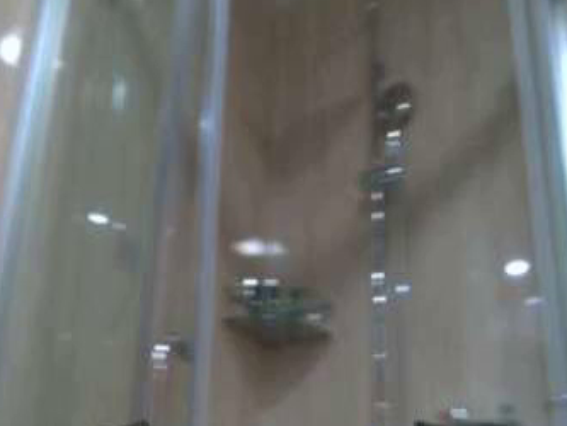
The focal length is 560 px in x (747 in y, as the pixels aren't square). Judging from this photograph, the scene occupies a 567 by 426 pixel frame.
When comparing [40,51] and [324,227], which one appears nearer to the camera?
[40,51]

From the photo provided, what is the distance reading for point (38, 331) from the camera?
2.885 feet

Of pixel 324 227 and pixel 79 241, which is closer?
pixel 79 241

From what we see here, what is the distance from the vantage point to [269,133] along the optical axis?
5.404ft

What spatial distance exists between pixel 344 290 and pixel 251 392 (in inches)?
12.08

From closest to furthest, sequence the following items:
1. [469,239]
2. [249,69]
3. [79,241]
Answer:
[79,241] < [469,239] < [249,69]

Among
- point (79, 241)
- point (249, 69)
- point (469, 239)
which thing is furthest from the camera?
point (249, 69)

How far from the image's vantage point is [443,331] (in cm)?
123.3

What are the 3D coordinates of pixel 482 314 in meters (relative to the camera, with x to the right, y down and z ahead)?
(0.426, 0.163, 1.202)

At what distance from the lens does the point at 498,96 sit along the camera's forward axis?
1.32 meters

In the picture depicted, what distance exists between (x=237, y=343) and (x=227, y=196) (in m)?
0.28

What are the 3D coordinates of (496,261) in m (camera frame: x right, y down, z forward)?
(0.460, 0.079, 1.220)

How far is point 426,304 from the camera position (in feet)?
4.17

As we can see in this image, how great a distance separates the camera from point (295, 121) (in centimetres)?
163.6

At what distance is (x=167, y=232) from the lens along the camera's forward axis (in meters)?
0.70

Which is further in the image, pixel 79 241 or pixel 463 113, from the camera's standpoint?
pixel 463 113

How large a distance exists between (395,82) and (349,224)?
0.30 meters

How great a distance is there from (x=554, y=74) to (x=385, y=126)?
21.90 inches

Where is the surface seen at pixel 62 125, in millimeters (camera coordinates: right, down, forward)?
(-409, -122, 1010)

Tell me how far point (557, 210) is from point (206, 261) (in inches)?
20.20

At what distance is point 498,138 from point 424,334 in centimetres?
37.5

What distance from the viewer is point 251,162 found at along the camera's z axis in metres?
1.54

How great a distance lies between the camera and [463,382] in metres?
1.18
